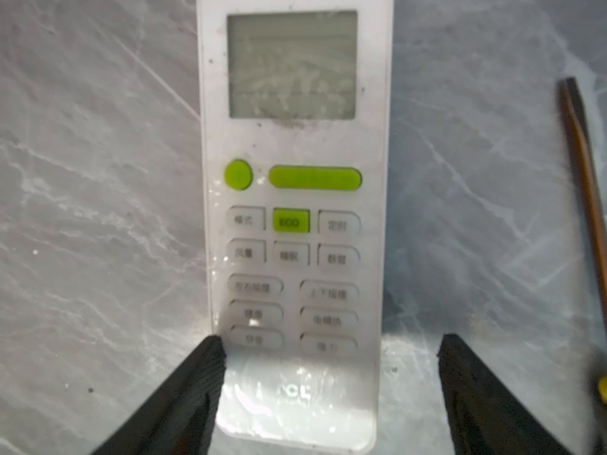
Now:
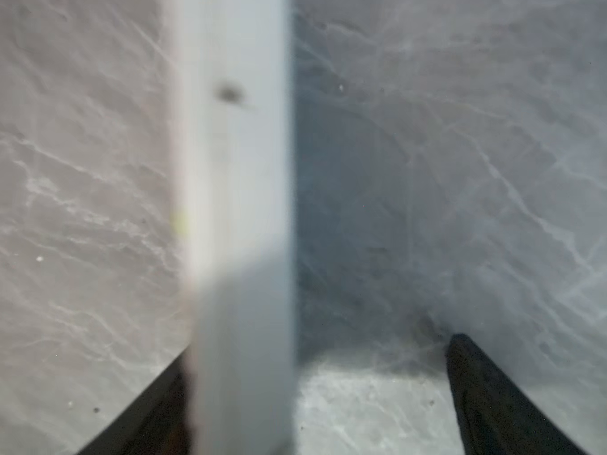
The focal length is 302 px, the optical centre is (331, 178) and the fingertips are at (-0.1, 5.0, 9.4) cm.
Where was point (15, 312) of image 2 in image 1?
[14, 302]
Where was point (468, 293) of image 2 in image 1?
[422, 268]
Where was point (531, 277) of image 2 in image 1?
[477, 251]
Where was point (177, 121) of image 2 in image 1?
[157, 122]
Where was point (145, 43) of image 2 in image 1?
[125, 54]
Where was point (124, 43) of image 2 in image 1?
[106, 55]
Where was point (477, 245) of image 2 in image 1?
[427, 224]
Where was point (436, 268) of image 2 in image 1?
[392, 246]
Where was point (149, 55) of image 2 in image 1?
[129, 64]
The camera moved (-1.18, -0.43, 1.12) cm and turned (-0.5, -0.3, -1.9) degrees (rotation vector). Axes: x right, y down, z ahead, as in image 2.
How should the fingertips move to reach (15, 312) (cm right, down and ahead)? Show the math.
In image 1: (14, 302)
Lens distortion: small
Without the rotation = (14, 302) rotated by (0.5, 0.3, 1.9) degrees = (15, 288)
Disparity in y = 288 - 312 = -24 px
Pixels from centre = 288 - 178 = 110 px
Depth = (focal length * move down - pixels from centre * move ahead) / disparity = (302 * (-0.43) - 110 * 1.12) / (-24) = (-129.86 - 123.2) / (-24) = -253.06 / (-24) = 10.5 cm
Right of the camera ≈ -11.0 cm
Down from the camera ≈ 4.4 cm
From the fingertips = (right, down, depth) - fingertips = (-11.0, 4.4, 10.5) - (-0.1, 5.0, 9.4) = (-10.9, -0.6, 1.1) cm
Between the fingers? no
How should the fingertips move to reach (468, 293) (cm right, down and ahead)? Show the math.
In image 1: (422, 268)
Lens distortion: small
Without the rotation = (422, 268) rotated by (0.5, 0.3, 1.9) degrees = (420, 268)
Disparity in x = 420 - 468 = -48 px
Pixels from centre = 420 - 331 = 89 px
Depth = (focal length * move right - pixels from centre * move ahead) / disparity = (302 * (-1.18) - 89 * 1.12) / (-48) = (-356.36 - 99.68) / (-48) = -456.04 / (-48) = 9.5 cm
Right of the camera ≈ 4.3 cm
Down from the camera ≈ 3.4 cm
From the fingertips = (right, down, depth) - fingertips = (4.3, 3.4, 9.5) - (-0.1, 5.0, 9.4) = (4.4, -1.6, 0.1) cm
Between the fingers? maybe
